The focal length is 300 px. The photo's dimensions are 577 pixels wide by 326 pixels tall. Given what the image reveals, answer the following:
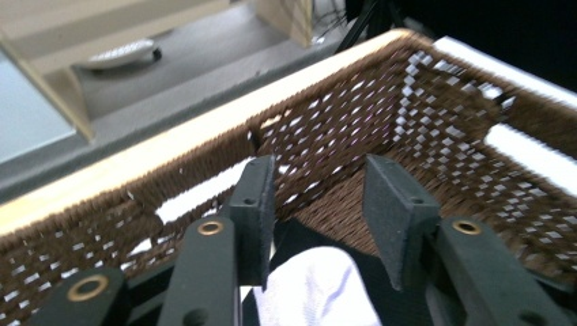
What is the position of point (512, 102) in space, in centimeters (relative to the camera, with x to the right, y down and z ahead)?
(14.3, -3.9, 18.8)

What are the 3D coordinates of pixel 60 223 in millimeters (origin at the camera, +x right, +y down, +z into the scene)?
(-124, 33, 159)

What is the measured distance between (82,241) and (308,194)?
0.572 ft

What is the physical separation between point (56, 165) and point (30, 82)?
340 mm

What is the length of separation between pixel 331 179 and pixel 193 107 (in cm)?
122.5

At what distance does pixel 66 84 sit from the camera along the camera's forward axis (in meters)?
1.335

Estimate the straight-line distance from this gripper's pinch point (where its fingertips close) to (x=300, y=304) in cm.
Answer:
10.7

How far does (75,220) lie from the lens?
164 mm

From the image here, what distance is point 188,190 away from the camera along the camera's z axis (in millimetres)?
195

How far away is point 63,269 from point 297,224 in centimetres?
14.9

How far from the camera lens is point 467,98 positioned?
212 millimetres

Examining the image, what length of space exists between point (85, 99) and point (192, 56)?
23.46 inches

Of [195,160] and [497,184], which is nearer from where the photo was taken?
[195,160]

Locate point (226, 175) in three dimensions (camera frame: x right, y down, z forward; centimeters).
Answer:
(-4.6, 0.9, 21.8)

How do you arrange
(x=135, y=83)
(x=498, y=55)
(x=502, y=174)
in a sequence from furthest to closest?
(x=135, y=83)
(x=498, y=55)
(x=502, y=174)

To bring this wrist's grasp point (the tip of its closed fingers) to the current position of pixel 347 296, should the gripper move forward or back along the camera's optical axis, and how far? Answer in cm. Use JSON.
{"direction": "forward", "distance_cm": 7.1}

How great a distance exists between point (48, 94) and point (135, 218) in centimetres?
127.6

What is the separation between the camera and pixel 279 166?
231 mm

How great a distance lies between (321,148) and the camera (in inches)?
9.80

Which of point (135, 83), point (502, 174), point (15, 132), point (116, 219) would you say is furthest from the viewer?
point (135, 83)

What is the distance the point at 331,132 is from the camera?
243 mm

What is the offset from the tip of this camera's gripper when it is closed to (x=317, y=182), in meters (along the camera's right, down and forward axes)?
(0.017, 0.011, 0.161)

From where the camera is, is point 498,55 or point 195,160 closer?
point 195,160

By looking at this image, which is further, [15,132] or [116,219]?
[15,132]

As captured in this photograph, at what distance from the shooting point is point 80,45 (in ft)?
3.613

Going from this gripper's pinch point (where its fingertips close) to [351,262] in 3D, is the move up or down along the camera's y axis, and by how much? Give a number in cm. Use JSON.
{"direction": "down", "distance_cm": 5.8}

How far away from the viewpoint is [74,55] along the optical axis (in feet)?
3.641
